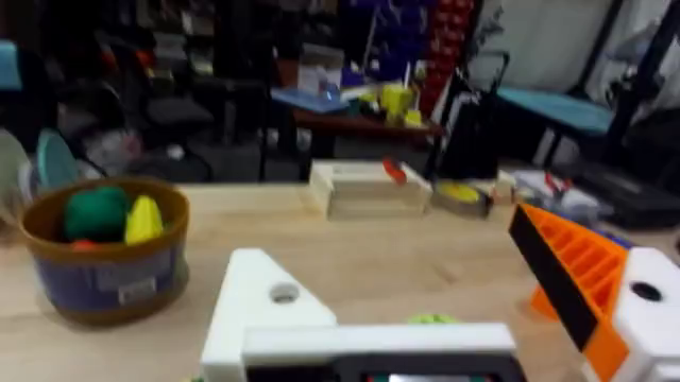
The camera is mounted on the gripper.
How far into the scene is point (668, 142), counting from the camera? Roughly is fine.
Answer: around 132 centimeters
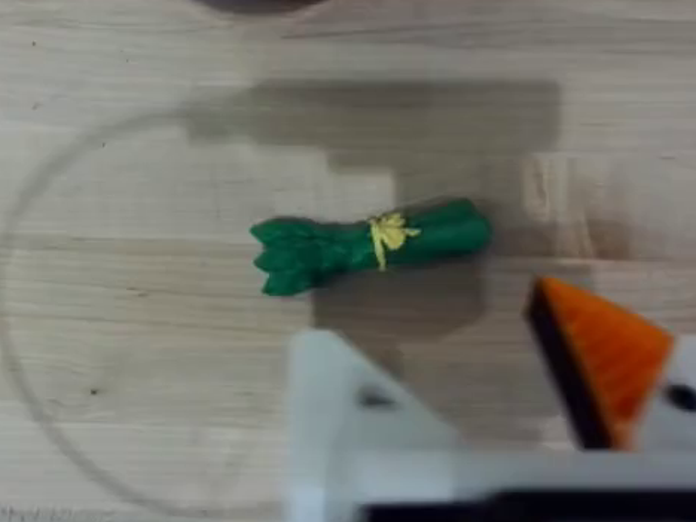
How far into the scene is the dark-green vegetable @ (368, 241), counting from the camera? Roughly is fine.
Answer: around 23 centimeters
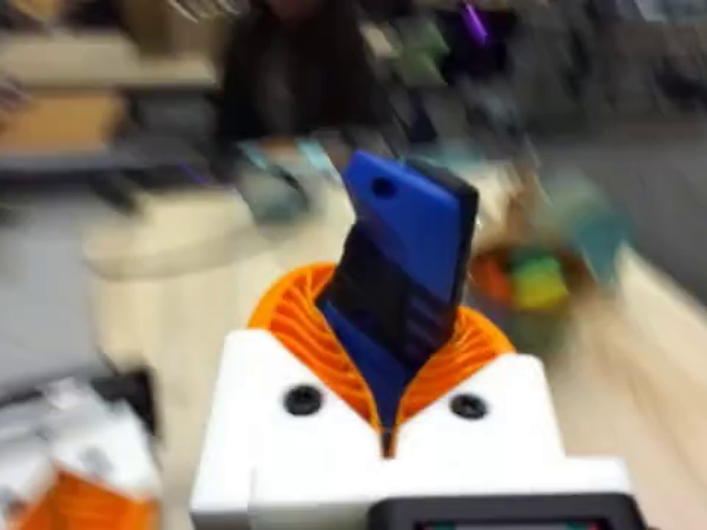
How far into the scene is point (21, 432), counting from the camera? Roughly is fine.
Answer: around 26 centimeters
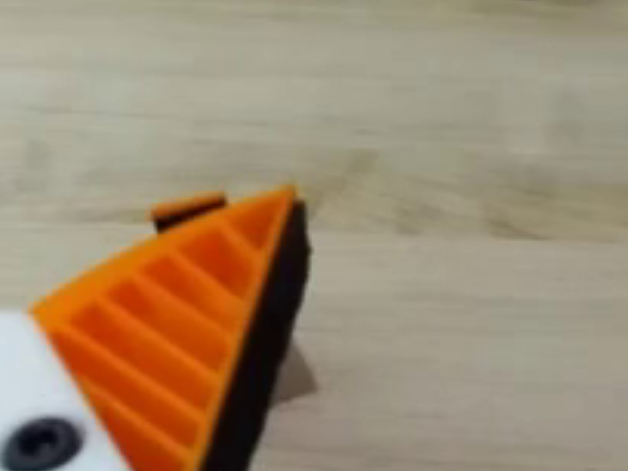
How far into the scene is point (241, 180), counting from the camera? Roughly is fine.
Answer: around 43 centimeters
